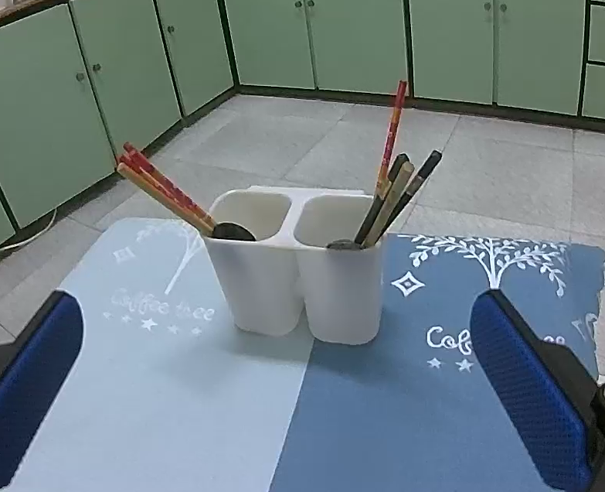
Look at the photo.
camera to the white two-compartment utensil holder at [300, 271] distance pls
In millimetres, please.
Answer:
Approx. 386mm.
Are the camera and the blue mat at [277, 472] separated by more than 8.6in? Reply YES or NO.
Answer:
YES.
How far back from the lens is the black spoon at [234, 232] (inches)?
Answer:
Approx. 15.1in.
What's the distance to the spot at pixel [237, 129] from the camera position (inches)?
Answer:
Approx. 80.2in.
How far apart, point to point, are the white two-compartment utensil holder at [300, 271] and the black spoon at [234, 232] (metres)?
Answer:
Approx. 0.062m.
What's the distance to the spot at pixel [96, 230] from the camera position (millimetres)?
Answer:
Approx. 1547mm.
